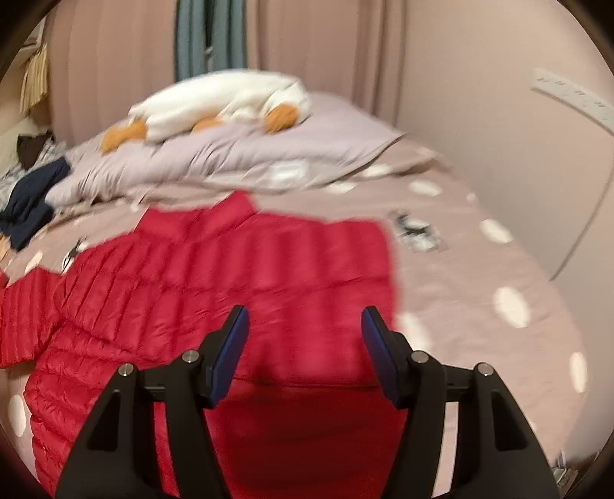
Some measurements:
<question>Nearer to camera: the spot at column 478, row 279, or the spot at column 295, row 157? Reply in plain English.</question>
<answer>The spot at column 478, row 279, it seems.</answer>
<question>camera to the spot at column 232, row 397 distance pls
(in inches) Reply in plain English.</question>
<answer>Maybe 5.1 inches.</answer>
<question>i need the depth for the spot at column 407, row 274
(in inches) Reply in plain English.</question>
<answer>About 10.3 inches from the camera.</answer>
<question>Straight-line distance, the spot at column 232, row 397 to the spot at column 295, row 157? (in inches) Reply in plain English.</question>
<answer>Best guess: 16.6 inches.</answer>
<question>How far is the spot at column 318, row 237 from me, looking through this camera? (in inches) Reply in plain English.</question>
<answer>The spot at column 318, row 237 sits about 9.9 inches away.</answer>
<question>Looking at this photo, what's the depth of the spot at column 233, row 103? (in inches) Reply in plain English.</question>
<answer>About 20.4 inches from the camera.</answer>
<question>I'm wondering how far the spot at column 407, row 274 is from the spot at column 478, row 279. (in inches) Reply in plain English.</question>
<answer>Roughly 4.2 inches.</answer>
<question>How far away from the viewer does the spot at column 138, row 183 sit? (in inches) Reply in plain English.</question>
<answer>Depth: 14.9 inches.</answer>
